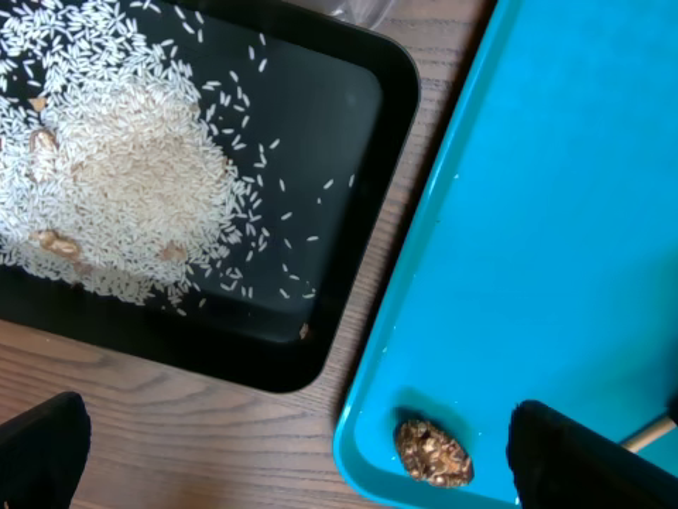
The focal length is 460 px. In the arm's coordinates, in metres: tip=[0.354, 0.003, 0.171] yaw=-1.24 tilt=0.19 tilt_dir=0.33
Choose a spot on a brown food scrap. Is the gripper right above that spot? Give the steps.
Brown food scrap: pixel (435, 460)
Going straight down, the gripper lands at: (299, 233)
Offset right in the image ≈ 0.084 m
Offset up in the image ≈ -0.135 m
Image right, in the arm's axes = (cos(yaw), sin(yaw)) = (cos(-1.24), sin(-1.24)) = (0.325, -0.946)
Image up, in the arm's axes = (-sin(yaw), cos(yaw)) = (0.946, 0.325)
Move = offset right × image right + offset up × image up = 0.084 × (0.325, -0.946) + (-0.135) × (0.946, 0.325) = (-0.100, -0.123) m
Target = tip + move = (0.354, 0.003) + (-0.100, -0.123) = (0.254, -0.120) m
Length of the move = √((-0.100)² + (-0.123)²) = 0.159 m
Lined up (within 0.02 m)? 0.159 ≥ 0.02, so no
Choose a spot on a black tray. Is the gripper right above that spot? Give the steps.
Black tray: pixel (332, 92)
Going straight down, the gripper lands at: (299, 233)
Offset right in the image ≈ 0.017 m
Offset up in the image ≈ 0.075 m
Image right, in the arm's axes = (cos(yaw), sin(yaw)) = (cos(-1.24), sin(-1.24)) = (0.325, -0.946)
Image up, in the arm's axes = (-sin(yaw), cos(yaw)) = (0.946, 0.325)
Move = offset right × image right + offset up × image up = 0.017 × (0.325, -0.946) + 0.075 × (0.946, 0.325) = (0.076, 0.008) m
Target = tip + move = (0.354, 0.003) + (0.076, 0.008) = (0.430, 0.011) m
Length of the move = √(0.076² + 0.008²) = 0.076 m
Lined up (within 0.02 m)? 0.076 ≥ 0.02, so no
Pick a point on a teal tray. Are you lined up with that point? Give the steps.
Teal tray: pixel (568, 303)
Going straight down, the gripper lands at: (299, 233)
Offset right in the image ≈ 0.163 m
Offset up in the image ≈ -0.042 m
Image right, in the arm's axes = (cos(yaw), sin(yaw)) = (cos(-1.24), sin(-1.24)) = (0.325, -0.946)
Image up, in the arm's axes = (-sin(yaw), cos(yaw)) = (0.946, 0.325)
Move = offset right × image right + offset up × image up = 0.163 × (0.325, -0.946) + (-0.042) × (0.946, 0.325) = (0.013, -0.168) m
Target = tip + move = (0.354, 0.003) + (0.013, -0.168) = (0.367, -0.165) m
Length of the move = √(0.013² + (-0.168)²) = 0.169 m
Lined up (within 0.02 m)? 0.169 ≥ 0.02, so no
